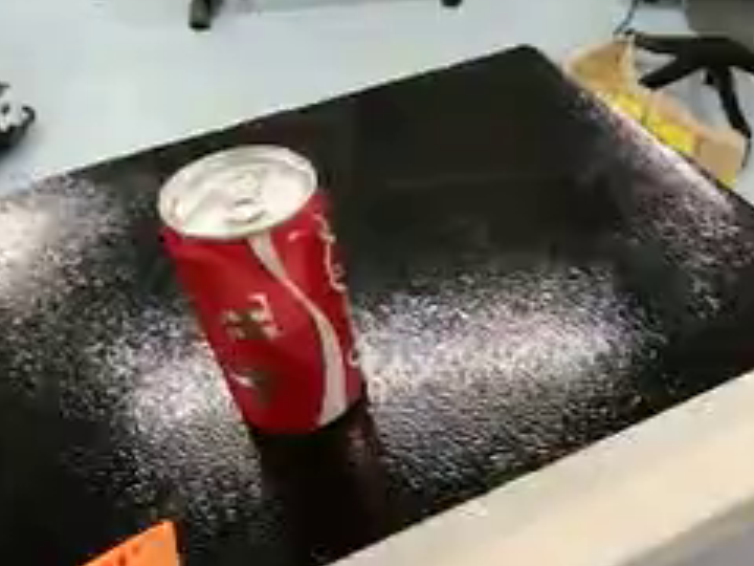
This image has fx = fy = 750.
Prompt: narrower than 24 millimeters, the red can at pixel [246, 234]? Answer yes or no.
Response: No

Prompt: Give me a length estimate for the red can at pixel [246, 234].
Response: About 110 millimeters

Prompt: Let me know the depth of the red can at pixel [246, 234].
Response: About 242 millimeters

